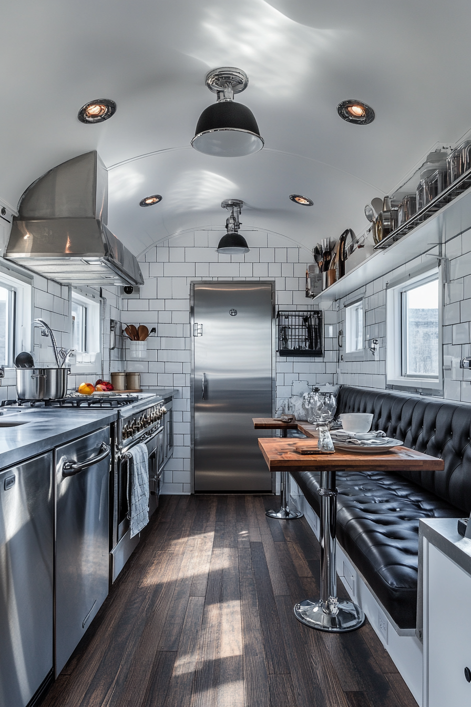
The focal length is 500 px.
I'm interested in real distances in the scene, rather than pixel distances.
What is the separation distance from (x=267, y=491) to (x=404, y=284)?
8.47 ft

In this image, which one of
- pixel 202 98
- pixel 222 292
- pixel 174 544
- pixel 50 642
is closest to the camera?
pixel 50 642

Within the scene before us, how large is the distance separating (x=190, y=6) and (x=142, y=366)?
3.51 meters

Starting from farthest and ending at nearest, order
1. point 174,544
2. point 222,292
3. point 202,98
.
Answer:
1. point 222,292
2. point 174,544
3. point 202,98

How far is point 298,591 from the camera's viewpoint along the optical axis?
2627mm

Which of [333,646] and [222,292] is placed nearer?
[333,646]

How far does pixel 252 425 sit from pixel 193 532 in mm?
1514

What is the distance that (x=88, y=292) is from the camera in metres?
4.05

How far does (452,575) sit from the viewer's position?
3.69 ft

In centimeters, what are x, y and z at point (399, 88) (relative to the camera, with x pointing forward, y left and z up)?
(222, -72, 117)

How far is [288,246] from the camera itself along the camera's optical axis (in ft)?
16.5

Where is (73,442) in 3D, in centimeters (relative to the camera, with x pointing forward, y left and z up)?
(186, 60, -33)

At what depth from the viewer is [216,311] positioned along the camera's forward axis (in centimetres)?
501

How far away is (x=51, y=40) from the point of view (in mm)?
1950

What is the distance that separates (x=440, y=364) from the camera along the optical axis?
8.77ft

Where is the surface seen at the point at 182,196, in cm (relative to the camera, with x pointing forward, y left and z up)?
(410, 44, 128)

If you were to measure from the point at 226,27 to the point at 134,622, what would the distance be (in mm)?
2624

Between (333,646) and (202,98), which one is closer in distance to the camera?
(333,646)

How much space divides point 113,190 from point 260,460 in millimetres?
2855

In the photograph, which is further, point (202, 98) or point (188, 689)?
point (202, 98)

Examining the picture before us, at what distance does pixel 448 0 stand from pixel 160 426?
3.18 m

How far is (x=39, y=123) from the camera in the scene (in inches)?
94.7

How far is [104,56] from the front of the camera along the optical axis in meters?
2.13
